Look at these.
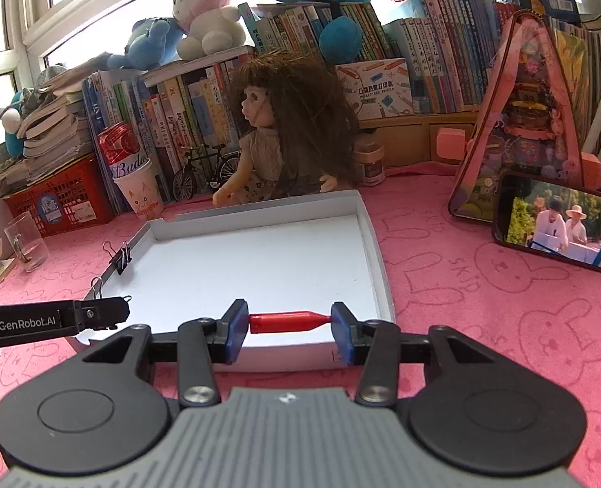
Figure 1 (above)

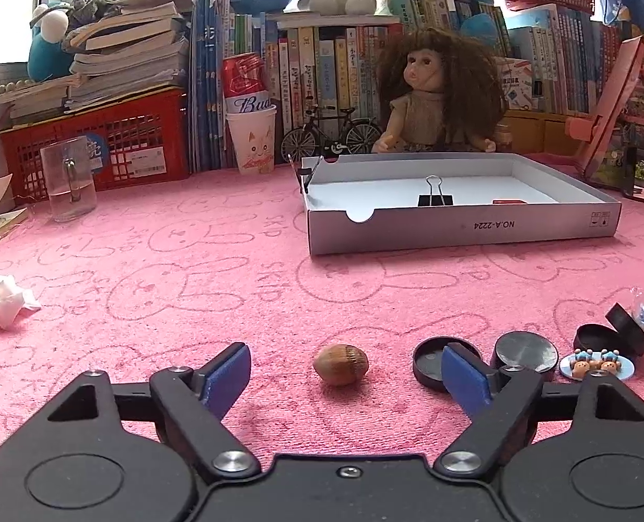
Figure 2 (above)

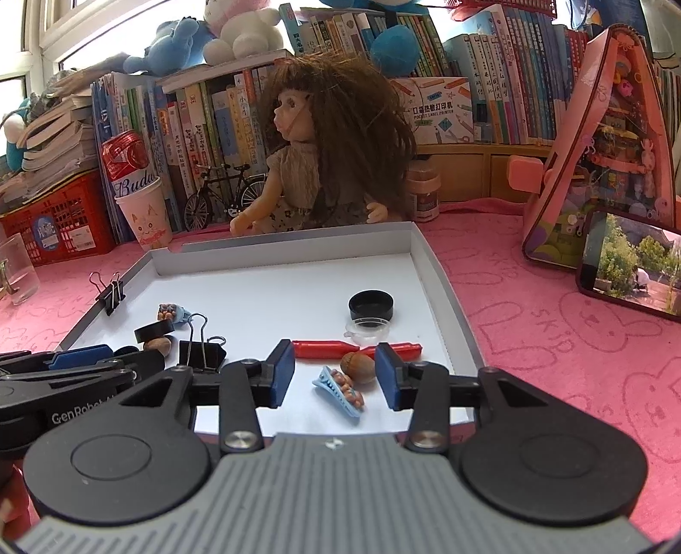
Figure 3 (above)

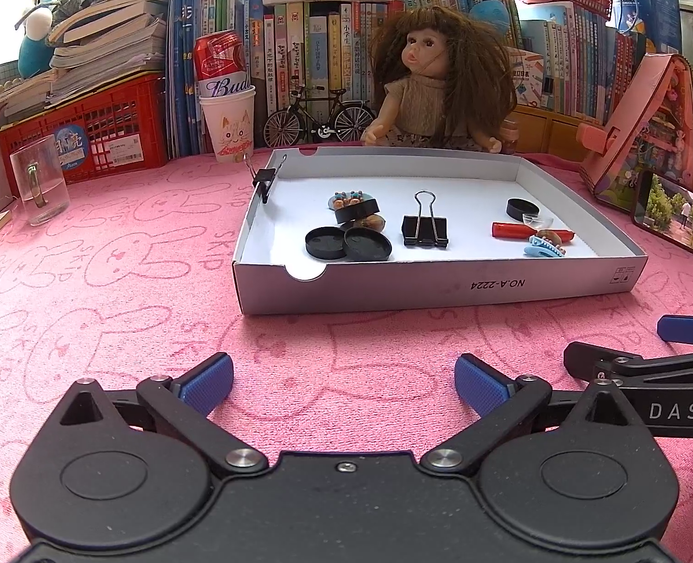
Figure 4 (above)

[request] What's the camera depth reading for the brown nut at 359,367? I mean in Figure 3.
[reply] 18.3 centimetres.
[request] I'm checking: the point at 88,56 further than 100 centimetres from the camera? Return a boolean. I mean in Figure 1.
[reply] False
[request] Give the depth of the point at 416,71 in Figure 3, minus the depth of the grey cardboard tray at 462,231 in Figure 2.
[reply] 9.1 centimetres.
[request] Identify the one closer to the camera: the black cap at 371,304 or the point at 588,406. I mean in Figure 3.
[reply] The point at 588,406.
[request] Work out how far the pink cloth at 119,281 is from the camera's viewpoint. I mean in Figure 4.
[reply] 21.2 centimetres.
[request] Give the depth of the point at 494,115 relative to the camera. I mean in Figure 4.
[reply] 36.8 centimetres.
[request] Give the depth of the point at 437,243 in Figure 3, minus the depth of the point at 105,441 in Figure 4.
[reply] 29.1 centimetres.
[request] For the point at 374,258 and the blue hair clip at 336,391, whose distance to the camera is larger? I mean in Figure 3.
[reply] The point at 374,258.
